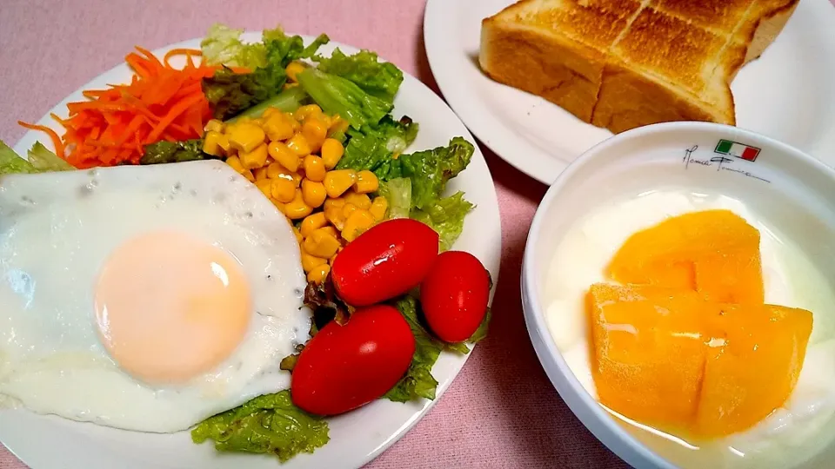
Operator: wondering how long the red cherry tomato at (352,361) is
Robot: About 0.036m.
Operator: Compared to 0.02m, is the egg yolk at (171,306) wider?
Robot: Yes.
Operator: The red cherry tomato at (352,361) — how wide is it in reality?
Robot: About 0.023m.
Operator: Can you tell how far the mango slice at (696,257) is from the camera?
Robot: About 0.190m.
